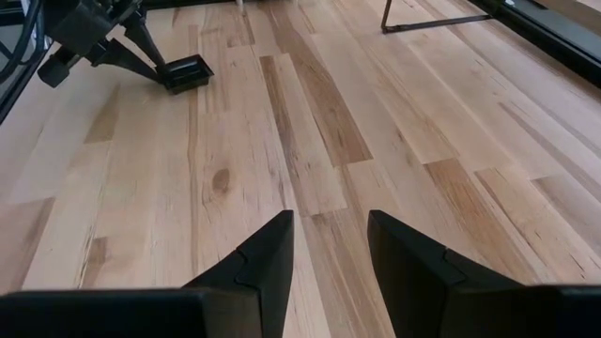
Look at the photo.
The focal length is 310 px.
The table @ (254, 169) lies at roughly 0.30 m from the camera.
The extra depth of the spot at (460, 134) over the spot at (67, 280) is 0.10 m.
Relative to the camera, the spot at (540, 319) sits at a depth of 0.04 m.
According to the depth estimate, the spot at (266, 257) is 0.07 m from the camera.
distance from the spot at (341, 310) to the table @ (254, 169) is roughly 0.15 m
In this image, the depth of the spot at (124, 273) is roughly 0.24 m.
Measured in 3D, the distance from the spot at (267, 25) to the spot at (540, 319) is 0.54 m.
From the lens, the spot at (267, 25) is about 0.51 m away.
